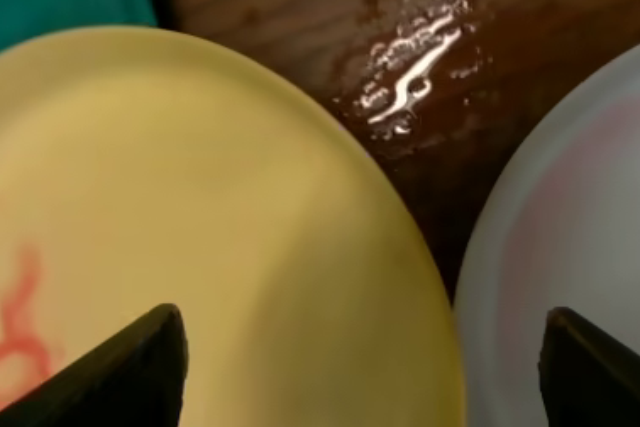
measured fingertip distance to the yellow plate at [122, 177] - 11.1 centimetres
